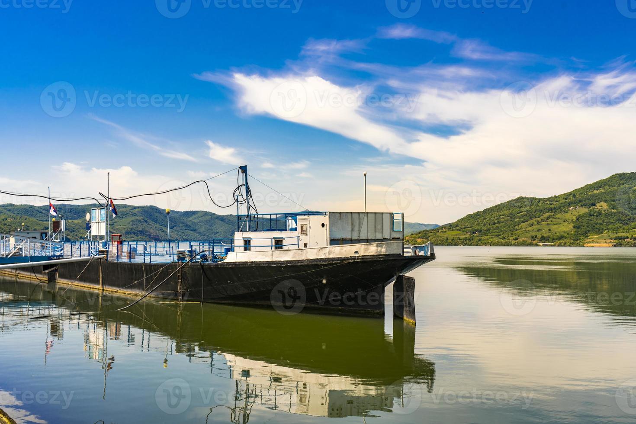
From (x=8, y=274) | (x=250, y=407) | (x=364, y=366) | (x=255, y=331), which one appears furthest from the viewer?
(x=8, y=274)

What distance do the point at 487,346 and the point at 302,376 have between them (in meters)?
8.04

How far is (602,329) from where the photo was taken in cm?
2017

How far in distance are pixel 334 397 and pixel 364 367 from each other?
111 inches

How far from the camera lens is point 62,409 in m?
10.2

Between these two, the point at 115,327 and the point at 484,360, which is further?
the point at 115,327

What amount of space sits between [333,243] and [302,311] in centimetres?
394

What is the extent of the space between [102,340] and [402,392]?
12.5 meters

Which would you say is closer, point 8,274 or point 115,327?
point 115,327

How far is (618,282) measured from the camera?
40.5 meters

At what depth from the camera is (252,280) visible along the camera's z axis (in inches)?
914

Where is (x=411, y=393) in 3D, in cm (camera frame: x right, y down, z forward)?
(251, 490, 1164)

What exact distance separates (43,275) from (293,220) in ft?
96.5

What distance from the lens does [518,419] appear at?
9781 millimetres

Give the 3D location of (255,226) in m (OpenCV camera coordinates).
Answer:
(-3.97, 0.89, 27.27)

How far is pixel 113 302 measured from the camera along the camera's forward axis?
28.2 metres

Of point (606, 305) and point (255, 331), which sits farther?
point (606, 305)

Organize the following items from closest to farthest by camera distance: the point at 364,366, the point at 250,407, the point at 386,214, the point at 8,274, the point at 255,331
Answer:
the point at 250,407 < the point at 364,366 < the point at 255,331 < the point at 386,214 < the point at 8,274

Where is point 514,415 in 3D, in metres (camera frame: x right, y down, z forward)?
(4.54, 4.72, 10.00)

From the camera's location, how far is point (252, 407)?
1066cm

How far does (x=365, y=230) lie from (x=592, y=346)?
11.2 metres

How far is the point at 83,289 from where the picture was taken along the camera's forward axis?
113 ft

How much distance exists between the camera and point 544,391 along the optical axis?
11719 mm
